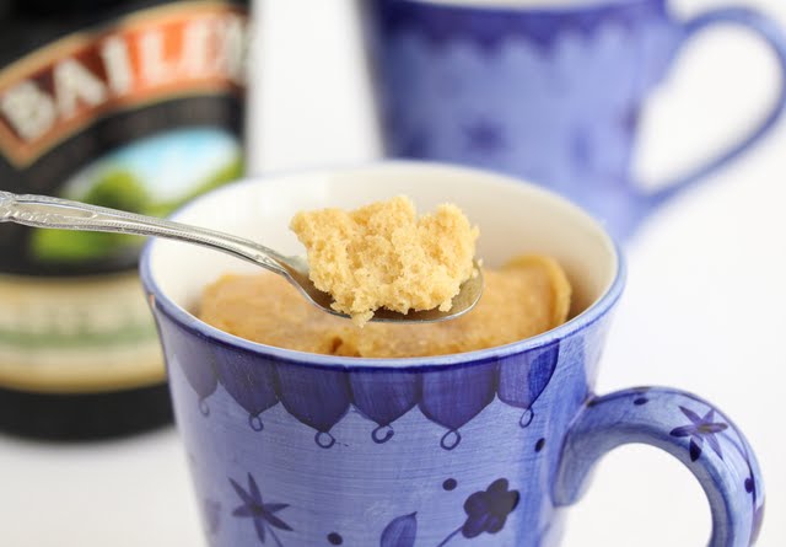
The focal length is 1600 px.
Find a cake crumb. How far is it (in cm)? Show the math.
Pixel: (388, 257)
Endpoints: (307, 255), (472, 259)
Size in the image = √((472 - 307)² + (259 - 255)²) = 165 px
Physical size ≈ 3.0 cm
Distance = focal length · physical size / size in the image = 1600 · 3.0 / 165 = 29.1 cm
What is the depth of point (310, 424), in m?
0.266
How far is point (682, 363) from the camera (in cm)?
42.1
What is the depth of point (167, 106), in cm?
36.3
